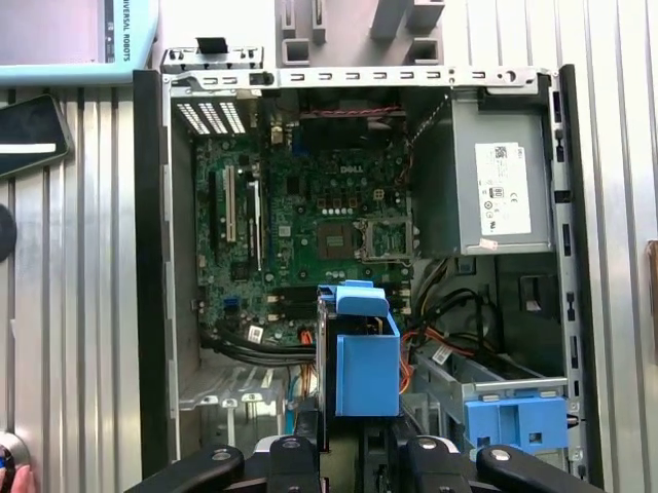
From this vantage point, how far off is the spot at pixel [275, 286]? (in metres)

0.465 m

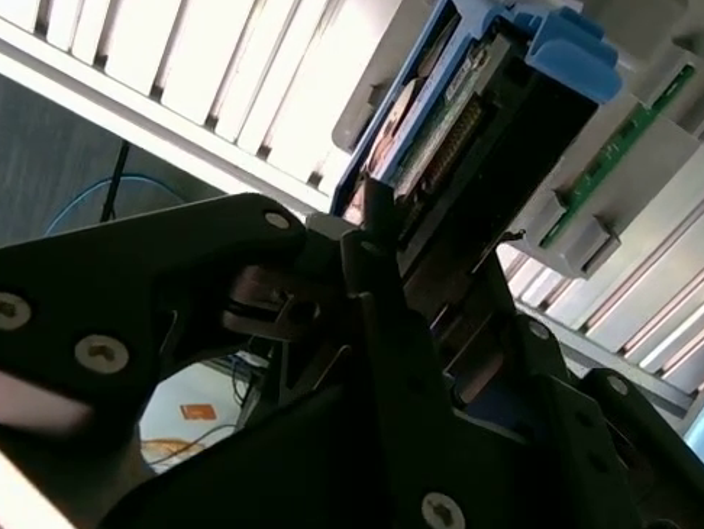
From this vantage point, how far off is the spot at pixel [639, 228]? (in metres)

0.393 m

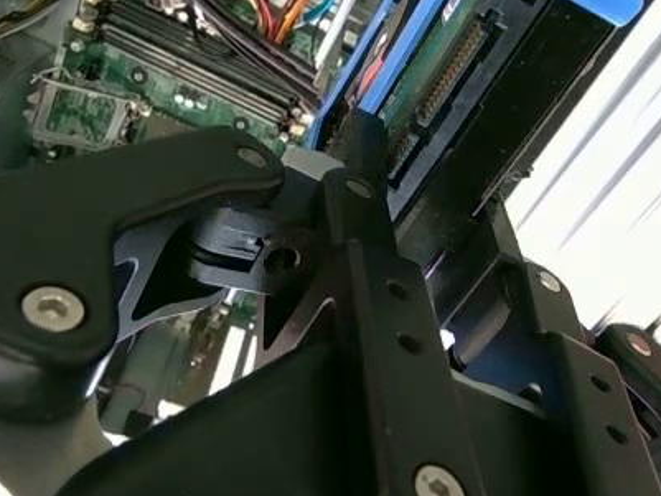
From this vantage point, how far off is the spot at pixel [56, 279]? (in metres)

0.073 m

